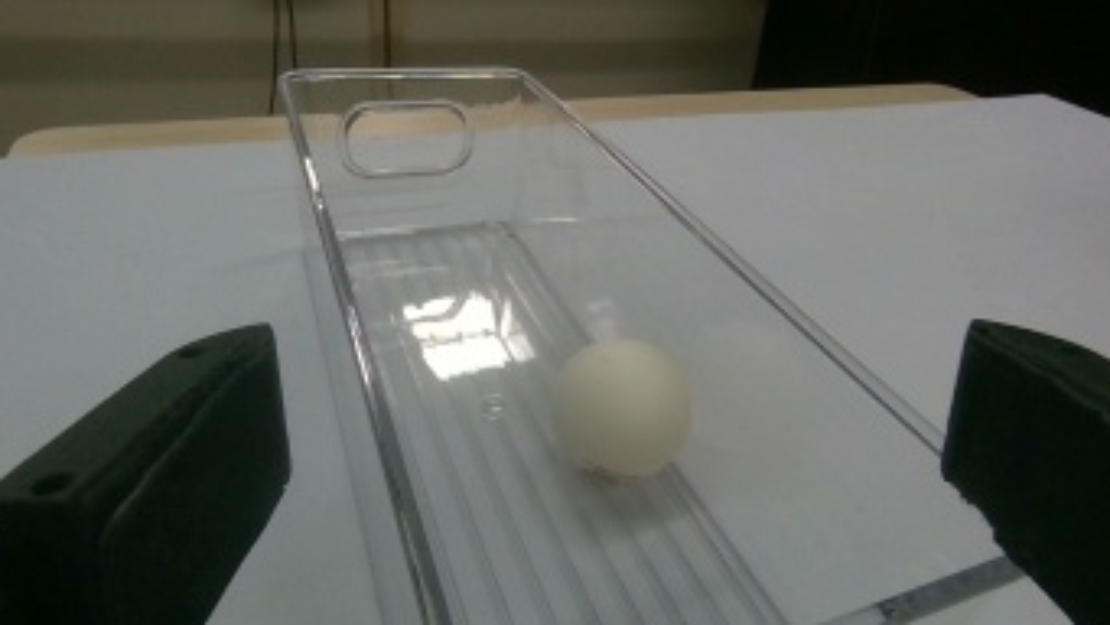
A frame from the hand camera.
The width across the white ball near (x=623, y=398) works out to 1.5 in.
